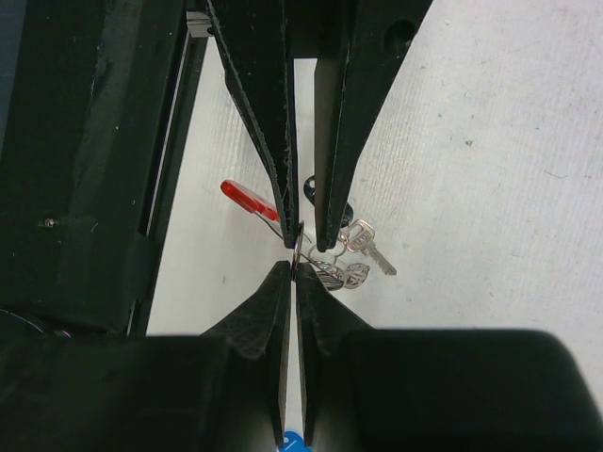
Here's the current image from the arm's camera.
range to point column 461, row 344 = 3.3 centimeters
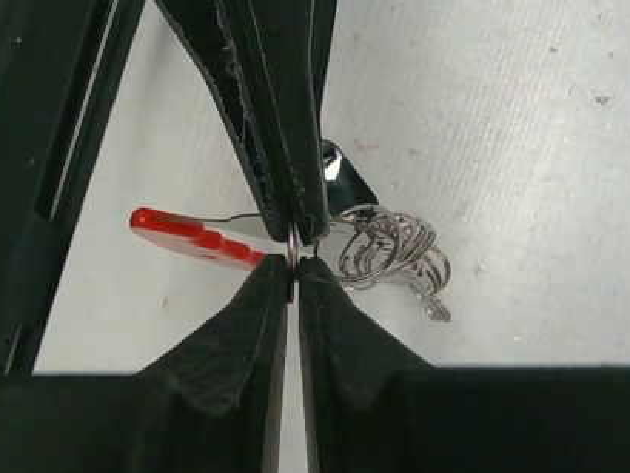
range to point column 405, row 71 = 27.9 centimeters
